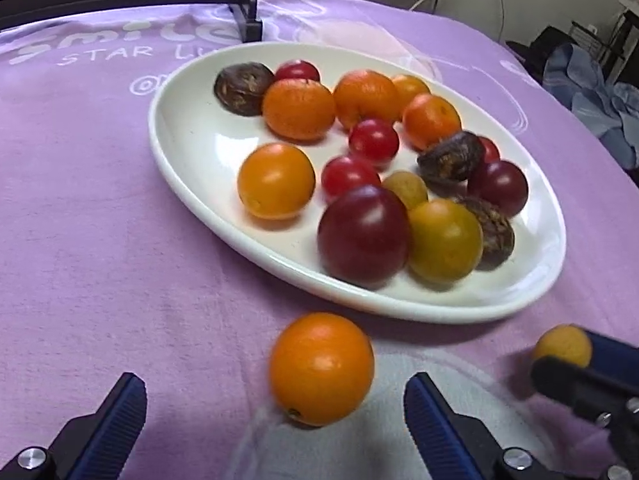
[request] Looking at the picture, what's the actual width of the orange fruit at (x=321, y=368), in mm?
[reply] It's about 37 millimeters across.
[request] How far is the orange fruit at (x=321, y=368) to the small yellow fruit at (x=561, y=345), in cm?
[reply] ~10.7 centimeters
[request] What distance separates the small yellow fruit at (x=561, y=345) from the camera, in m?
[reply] About 0.132 meters from the camera.
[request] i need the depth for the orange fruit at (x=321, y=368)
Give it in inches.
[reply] It's 4.8 inches away.
